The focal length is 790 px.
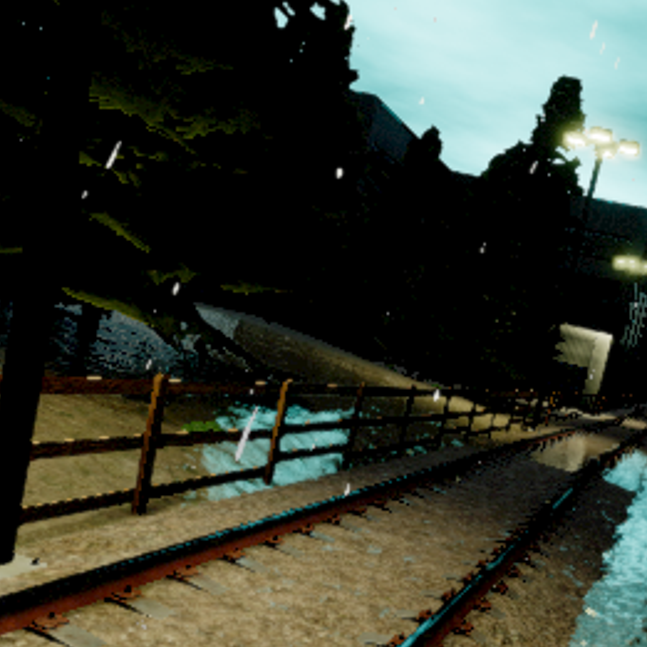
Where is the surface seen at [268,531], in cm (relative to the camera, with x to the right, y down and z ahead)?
(-49, 203, 763)

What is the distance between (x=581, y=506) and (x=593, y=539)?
83.0 inches

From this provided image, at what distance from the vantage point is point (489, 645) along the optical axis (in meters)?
5.81

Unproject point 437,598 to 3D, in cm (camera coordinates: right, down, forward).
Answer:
(100, 244, 667)

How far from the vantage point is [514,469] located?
15787mm

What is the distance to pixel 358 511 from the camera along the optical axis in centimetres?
927

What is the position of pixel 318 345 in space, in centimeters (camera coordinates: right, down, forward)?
(2, 102, 3035)

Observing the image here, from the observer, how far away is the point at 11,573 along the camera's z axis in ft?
19.4

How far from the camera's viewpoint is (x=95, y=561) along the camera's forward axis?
6338mm

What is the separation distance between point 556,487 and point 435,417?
3406mm

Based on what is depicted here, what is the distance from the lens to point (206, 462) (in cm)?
1036

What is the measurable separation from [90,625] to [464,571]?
3.90m

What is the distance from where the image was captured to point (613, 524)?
484 inches

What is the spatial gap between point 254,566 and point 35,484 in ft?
9.23

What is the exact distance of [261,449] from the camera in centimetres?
1155

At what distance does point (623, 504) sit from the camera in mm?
14590
